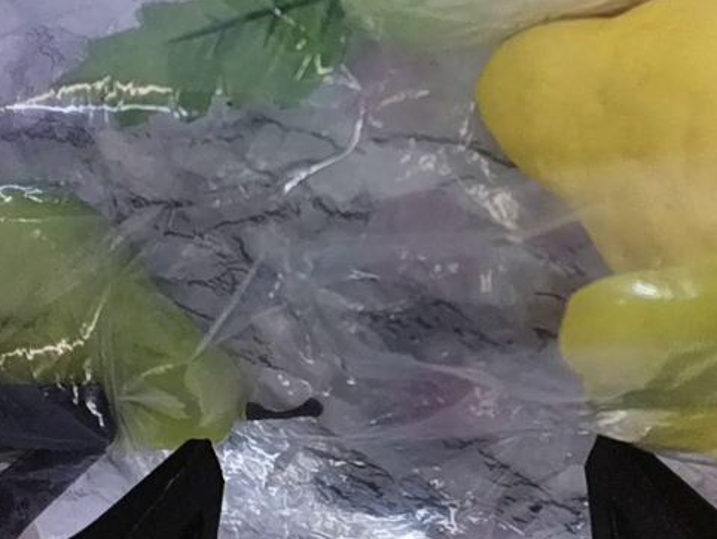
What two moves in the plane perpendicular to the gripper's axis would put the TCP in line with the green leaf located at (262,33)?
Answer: 3.9 centimeters left; 7.1 centimeters up
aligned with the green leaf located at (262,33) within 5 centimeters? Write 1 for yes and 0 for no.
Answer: 0
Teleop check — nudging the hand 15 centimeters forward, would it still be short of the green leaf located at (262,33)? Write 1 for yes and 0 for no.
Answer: 0
